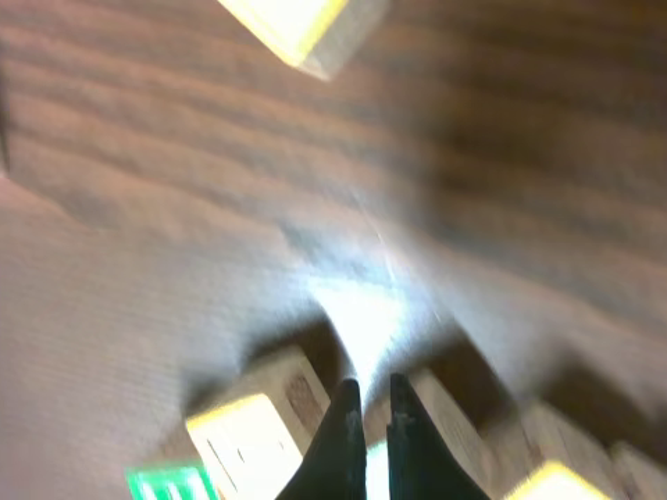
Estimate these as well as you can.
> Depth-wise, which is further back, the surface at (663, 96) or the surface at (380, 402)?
I think the surface at (380, 402).
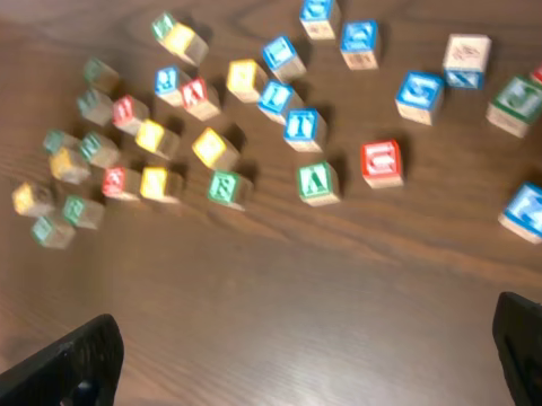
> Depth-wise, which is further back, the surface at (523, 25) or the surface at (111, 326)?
I think the surface at (523, 25).
